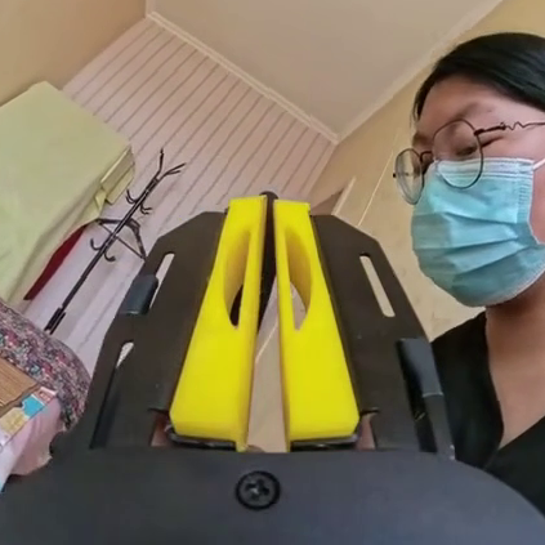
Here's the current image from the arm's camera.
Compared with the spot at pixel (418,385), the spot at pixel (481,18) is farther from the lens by 1.44 m.
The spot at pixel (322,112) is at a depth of 2.94 m.
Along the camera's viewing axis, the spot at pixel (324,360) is 0.08 m out.
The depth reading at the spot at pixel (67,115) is 1.96 m.
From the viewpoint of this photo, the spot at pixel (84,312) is 2.22 m away.
